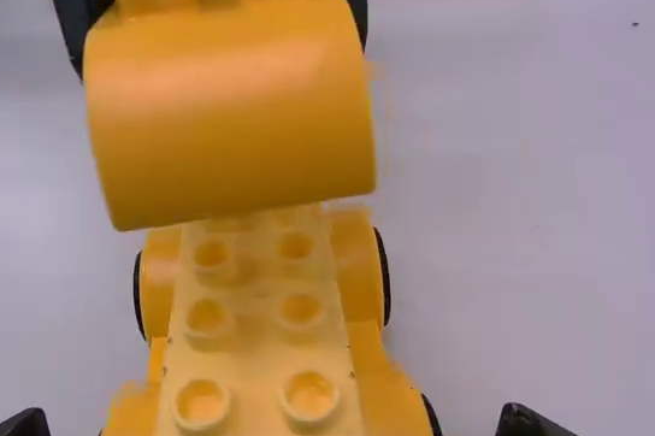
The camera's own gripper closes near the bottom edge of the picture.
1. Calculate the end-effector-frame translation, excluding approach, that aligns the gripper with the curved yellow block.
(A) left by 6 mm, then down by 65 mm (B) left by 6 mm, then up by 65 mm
(B) left by 6 mm, then up by 65 mm
